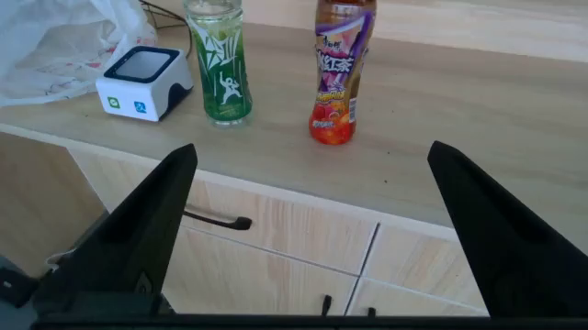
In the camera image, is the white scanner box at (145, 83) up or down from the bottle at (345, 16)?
down

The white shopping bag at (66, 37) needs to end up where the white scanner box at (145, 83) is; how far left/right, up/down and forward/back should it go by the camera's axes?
right: 283 mm, down: 164 mm, back: 227 mm

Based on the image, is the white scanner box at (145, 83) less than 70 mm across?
no

